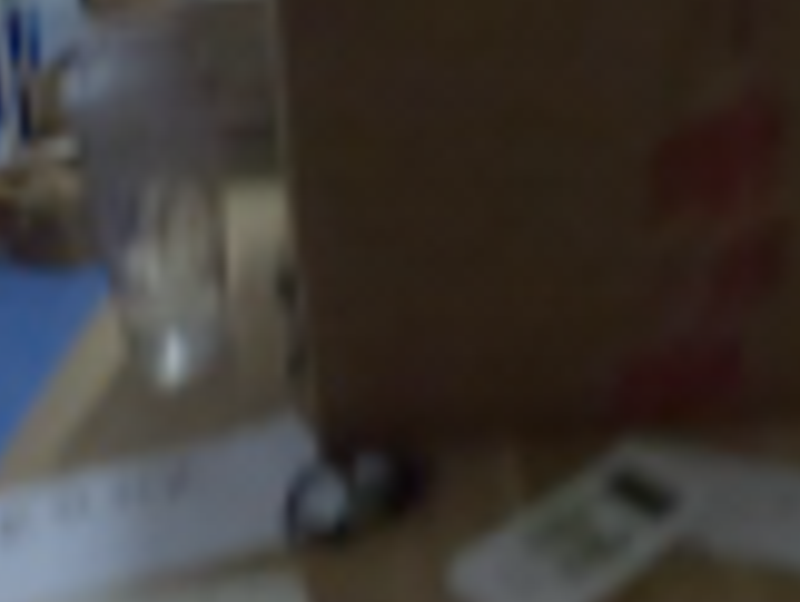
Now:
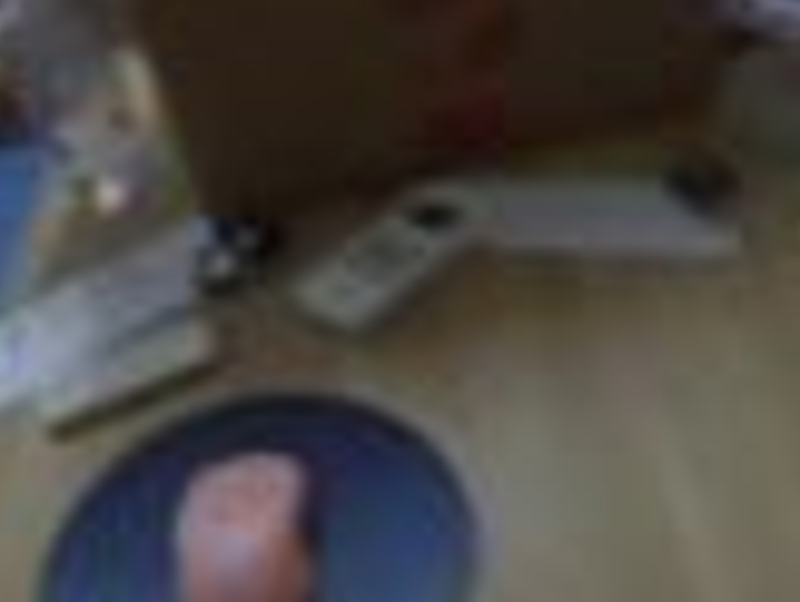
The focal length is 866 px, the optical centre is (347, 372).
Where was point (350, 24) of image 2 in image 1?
[587, 204]
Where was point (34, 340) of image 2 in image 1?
[36, 539]
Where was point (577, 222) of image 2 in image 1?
out of view
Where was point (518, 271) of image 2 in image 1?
[750, 591]
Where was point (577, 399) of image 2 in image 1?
out of view
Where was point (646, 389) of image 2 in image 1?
out of view
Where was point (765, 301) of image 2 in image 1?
out of view
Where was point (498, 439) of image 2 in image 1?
out of view
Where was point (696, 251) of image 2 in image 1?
out of view
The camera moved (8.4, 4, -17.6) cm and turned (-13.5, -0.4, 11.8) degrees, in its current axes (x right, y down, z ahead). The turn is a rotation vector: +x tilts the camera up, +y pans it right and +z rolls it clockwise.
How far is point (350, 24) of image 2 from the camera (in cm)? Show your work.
Match in image 1: (587, 204)
Lens distortion: too large to triangulate
Depth ≈ 52.8 cm
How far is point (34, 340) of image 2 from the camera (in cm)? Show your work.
Match in image 1: (36, 539)
Lens distortion: too large to triangulate
Depth ≈ 60.1 cm
